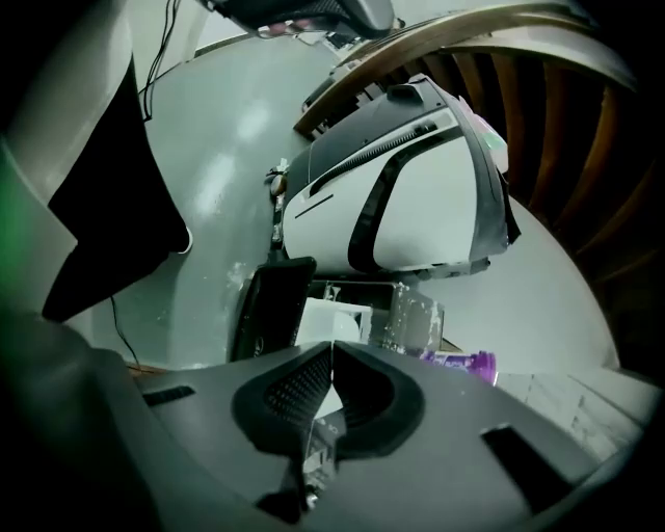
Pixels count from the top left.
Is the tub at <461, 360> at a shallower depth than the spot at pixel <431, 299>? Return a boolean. True
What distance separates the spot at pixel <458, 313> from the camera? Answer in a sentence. Relative to the camera, the spot at pixel <458, 313> sits at a depth of 104.3 centimeters.
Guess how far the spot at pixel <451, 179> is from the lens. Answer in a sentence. Looking through the camera, the spot at pixel <451, 179> is about 27.9 centimeters away.
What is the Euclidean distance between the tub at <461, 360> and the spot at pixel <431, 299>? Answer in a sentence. From the tub at <461, 360> to the spot at pixel <431, 299> it is 16.4 centimeters.
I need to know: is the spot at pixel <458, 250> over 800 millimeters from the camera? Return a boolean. False
